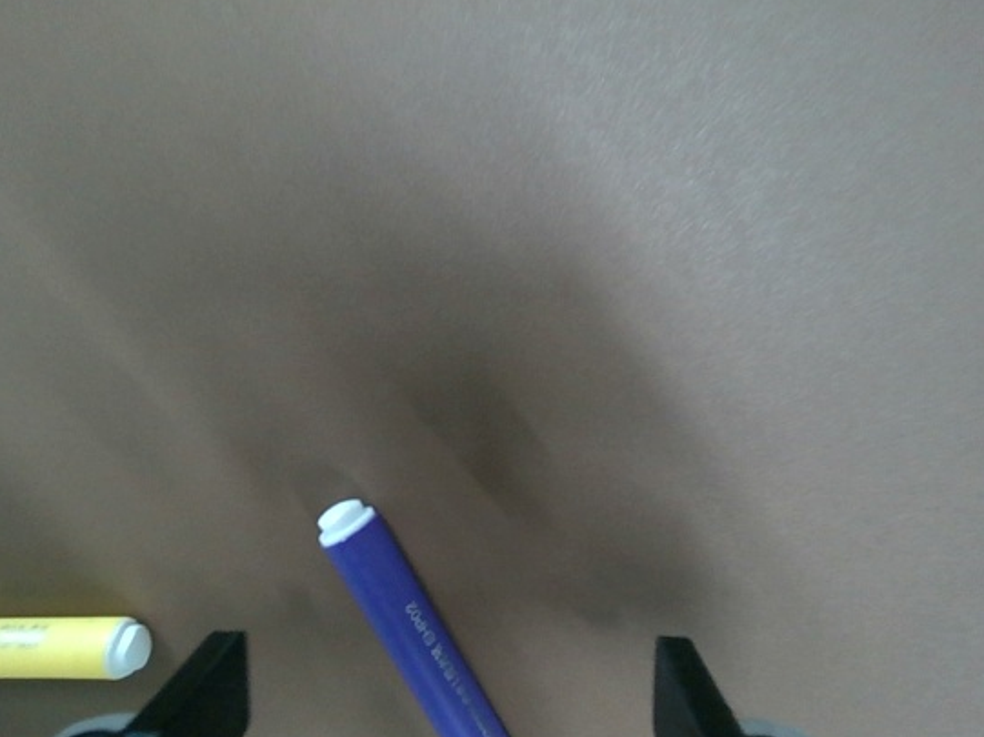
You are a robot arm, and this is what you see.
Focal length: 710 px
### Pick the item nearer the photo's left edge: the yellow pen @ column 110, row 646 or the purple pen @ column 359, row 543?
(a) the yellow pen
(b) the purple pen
a

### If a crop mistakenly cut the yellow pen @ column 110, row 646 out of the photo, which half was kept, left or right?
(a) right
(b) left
a

